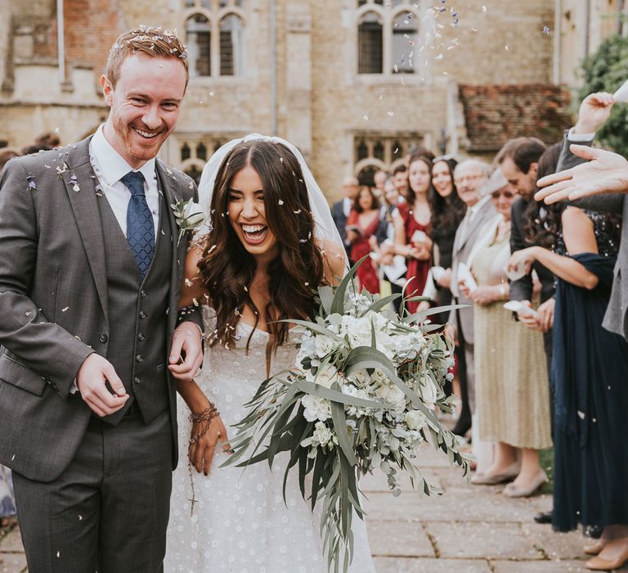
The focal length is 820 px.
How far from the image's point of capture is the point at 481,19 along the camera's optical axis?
67.4 feet

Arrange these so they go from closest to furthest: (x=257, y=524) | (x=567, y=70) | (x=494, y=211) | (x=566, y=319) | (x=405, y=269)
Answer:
1. (x=257, y=524)
2. (x=566, y=319)
3. (x=494, y=211)
4. (x=405, y=269)
5. (x=567, y=70)

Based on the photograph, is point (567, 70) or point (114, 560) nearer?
point (114, 560)

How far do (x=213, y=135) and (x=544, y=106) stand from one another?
8157 mm

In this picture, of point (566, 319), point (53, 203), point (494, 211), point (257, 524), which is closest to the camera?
point (53, 203)

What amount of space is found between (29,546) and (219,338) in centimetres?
94

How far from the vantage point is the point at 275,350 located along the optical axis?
2.97m

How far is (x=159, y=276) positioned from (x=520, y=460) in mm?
4228

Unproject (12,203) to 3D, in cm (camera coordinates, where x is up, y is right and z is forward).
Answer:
(23, -85, 229)

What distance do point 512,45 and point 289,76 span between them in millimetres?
5711

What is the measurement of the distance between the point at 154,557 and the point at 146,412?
47 centimetres

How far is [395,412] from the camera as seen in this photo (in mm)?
2510

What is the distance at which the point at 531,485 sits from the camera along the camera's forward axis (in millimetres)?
5516

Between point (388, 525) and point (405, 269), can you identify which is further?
point (405, 269)

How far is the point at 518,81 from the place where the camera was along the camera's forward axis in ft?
68.1

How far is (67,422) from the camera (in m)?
2.34

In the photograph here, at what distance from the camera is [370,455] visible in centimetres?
253

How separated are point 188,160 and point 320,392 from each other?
1904 centimetres

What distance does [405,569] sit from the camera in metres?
4.27

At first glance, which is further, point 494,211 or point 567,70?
point 567,70

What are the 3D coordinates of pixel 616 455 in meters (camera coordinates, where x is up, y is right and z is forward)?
(-0.87, 1.55, 4.20)

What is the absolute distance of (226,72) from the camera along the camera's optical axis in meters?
21.4

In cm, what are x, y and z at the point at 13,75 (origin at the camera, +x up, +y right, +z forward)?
(497, -709, 1925)
